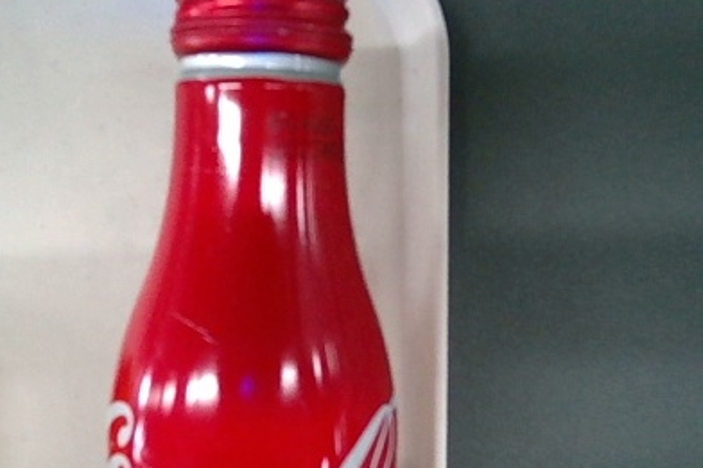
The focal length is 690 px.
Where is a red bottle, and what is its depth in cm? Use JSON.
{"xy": [253, 413], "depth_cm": 9.8}
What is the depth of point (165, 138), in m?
0.172
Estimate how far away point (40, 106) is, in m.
0.172
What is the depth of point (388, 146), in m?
0.168
